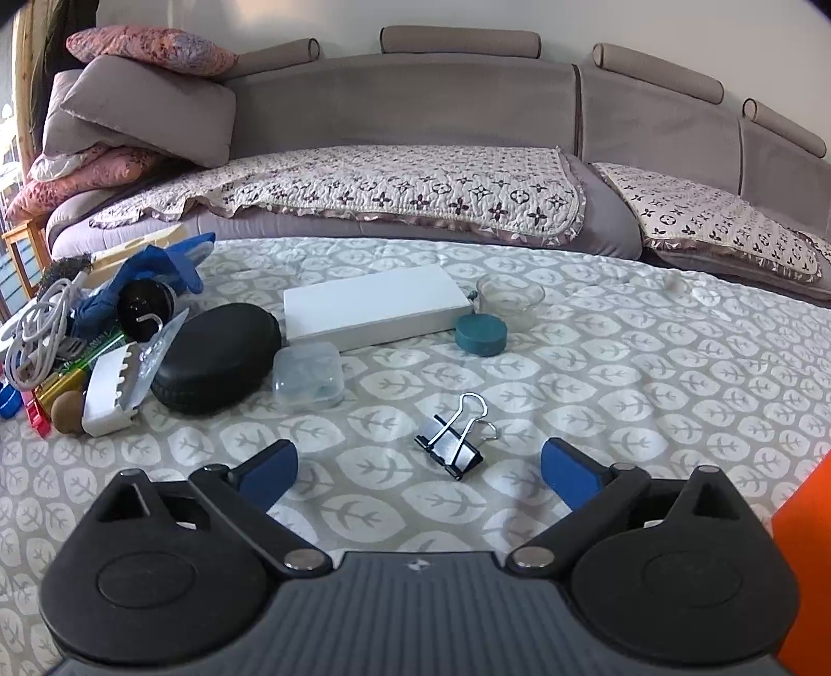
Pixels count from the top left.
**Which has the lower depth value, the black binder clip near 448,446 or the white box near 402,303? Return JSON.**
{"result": "black binder clip"}

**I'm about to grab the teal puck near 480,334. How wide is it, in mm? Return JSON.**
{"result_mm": 21}

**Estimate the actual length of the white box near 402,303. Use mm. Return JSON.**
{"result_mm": 79}

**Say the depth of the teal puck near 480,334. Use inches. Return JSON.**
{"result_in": 6.2}

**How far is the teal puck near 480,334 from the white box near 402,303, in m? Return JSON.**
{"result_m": 0.036}

